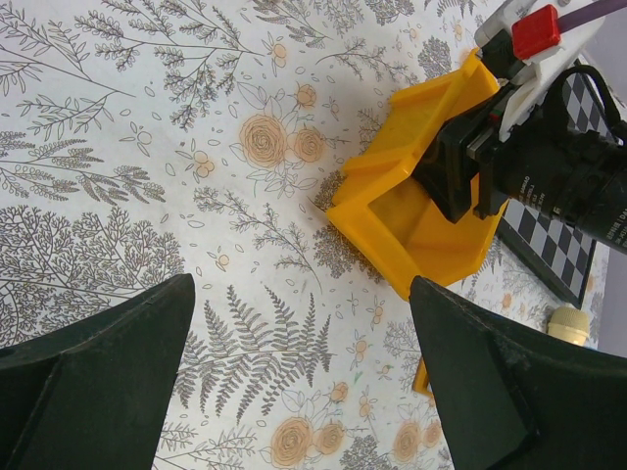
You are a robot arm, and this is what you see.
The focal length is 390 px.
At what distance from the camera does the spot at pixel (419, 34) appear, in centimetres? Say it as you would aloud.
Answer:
Thirty-eight centimetres
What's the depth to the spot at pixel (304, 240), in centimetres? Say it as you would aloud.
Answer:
Thirty-one centimetres
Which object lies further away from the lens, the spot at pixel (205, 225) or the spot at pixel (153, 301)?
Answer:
The spot at pixel (205, 225)
